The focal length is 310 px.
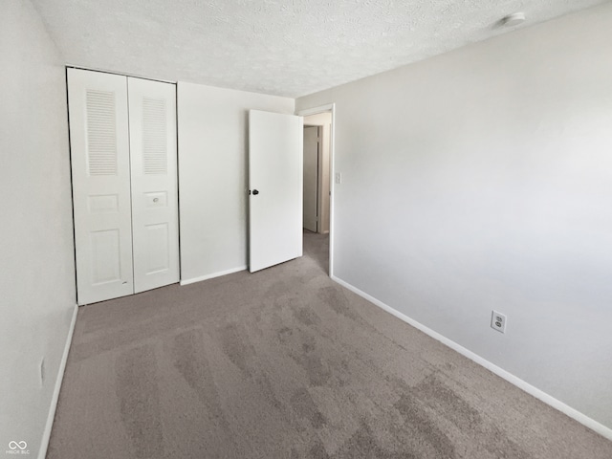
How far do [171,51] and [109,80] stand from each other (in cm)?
88

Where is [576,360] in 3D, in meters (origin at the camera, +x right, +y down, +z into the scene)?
(1.44, 0.70, 1.67)

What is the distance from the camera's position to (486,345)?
81.1 inches

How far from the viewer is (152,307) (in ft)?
9.18

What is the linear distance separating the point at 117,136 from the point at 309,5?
2.09m

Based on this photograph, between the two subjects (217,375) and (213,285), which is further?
(213,285)

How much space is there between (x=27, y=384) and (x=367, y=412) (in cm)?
153

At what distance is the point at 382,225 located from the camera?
9.09 feet

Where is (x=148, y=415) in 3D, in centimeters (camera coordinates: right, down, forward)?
(-81, 96, 162)

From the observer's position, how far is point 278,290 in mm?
3195

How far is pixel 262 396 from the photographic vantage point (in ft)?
5.79

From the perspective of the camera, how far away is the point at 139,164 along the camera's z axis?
2904mm

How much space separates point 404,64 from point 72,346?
3178 millimetres

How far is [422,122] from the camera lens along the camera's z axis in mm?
2334

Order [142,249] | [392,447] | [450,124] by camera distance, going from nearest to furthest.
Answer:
[392,447]
[450,124]
[142,249]

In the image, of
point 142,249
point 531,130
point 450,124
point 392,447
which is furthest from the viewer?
point 142,249

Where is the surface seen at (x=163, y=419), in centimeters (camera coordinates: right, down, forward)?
(-73, 97, 160)

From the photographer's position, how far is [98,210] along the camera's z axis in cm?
276

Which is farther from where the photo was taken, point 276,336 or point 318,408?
point 276,336

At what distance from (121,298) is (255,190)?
66.5 inches

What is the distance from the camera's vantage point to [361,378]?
1.92 m

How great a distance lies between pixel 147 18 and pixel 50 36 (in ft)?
2.51
